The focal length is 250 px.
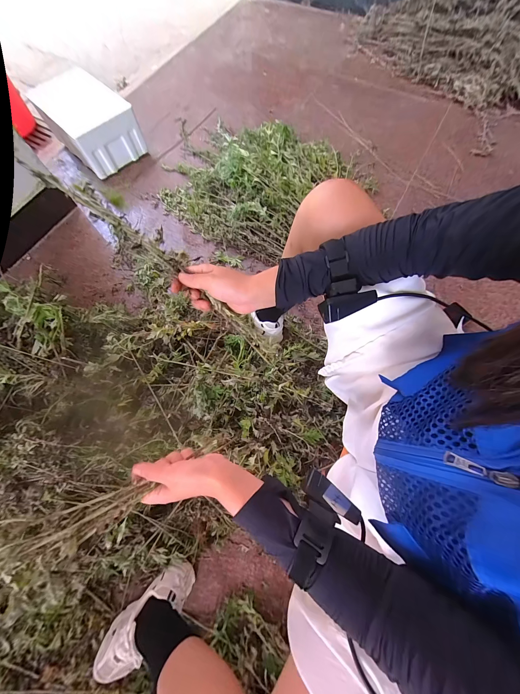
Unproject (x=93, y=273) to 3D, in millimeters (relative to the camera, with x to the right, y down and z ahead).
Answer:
(-605, -266, 920)

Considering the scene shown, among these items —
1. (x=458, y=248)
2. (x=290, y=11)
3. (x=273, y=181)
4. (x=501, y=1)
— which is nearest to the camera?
(x=458, y=248)

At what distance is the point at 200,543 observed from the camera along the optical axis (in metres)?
0.624

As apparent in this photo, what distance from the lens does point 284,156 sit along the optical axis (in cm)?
83.7

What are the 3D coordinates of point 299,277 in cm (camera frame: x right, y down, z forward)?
(5.0, -9.0, 32.5)

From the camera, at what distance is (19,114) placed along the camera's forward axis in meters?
1.301

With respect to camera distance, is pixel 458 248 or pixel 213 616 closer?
pixel 458 248

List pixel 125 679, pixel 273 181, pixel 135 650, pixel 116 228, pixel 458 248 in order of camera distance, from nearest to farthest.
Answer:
1. pixel 458 248
2. pixel 116 228
3. pixel 135 650
4. pixel 125 679
5. pixel 273 181

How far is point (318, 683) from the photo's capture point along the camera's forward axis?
0.280m

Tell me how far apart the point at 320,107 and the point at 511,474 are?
1515 millimetres

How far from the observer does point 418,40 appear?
117.7 centimetres

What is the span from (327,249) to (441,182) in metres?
1.085

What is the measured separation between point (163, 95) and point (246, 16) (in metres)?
0.718

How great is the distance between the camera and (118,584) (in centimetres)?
61.4

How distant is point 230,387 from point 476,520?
523mm

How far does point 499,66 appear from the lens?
1.112m

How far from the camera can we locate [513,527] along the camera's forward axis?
16.4 cm

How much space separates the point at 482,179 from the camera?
3.389 ft

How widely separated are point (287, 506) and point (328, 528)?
4.9cm

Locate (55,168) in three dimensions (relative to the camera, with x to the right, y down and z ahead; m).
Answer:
(-0.870, -0.757, 1.078)

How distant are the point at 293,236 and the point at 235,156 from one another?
0.615m

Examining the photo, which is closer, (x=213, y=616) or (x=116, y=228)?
(x=116, y=228)

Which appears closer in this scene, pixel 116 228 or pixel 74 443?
pixel 116 228
